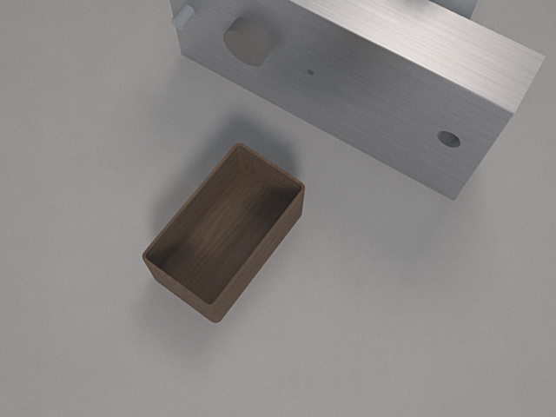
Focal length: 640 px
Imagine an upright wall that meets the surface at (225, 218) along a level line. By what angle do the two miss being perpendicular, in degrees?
0 degrees.
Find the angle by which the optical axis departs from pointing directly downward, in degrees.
22 degrees.
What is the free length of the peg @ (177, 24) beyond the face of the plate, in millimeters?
12 mm.
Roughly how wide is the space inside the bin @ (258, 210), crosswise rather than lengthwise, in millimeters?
44 mm.
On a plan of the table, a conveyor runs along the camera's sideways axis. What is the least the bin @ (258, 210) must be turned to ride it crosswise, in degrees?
34 degrees.
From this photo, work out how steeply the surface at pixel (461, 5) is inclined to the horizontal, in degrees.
90 degrees.
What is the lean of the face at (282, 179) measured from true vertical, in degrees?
0 degrees.
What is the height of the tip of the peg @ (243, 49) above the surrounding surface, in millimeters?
10 mm.
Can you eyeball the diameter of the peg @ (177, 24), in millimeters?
8 mm.
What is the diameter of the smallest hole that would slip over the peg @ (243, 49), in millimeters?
26 mm.
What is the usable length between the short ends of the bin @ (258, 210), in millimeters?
81 mm.
